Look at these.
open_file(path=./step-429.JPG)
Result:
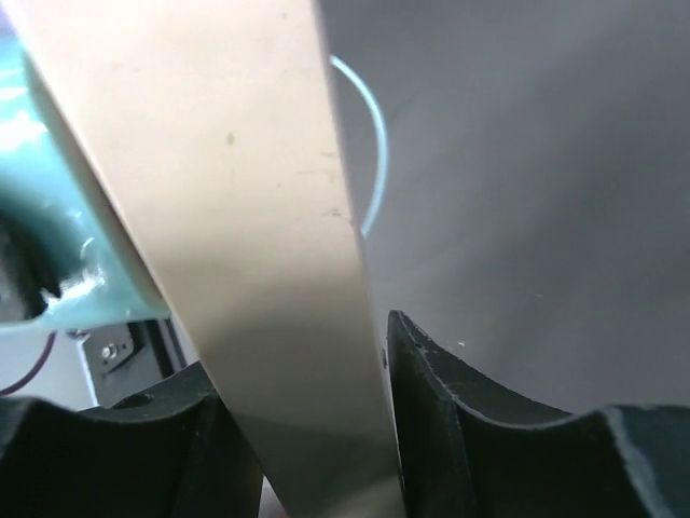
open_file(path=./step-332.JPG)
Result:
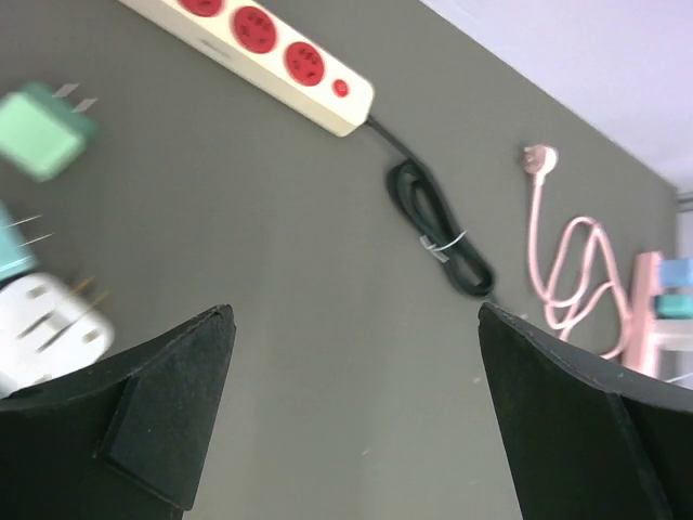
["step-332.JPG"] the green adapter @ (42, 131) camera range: 249mm
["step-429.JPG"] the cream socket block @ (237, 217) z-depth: 61mm
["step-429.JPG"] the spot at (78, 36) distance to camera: 45mm
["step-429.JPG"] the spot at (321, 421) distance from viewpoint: 87mm
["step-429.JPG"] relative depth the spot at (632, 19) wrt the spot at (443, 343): -52mm
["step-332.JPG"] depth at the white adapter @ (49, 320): 251mm
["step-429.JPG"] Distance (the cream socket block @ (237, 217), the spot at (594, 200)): 171mm
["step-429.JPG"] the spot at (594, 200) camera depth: 179mm
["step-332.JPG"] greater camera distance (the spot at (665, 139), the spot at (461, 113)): The spot at (665, 139)
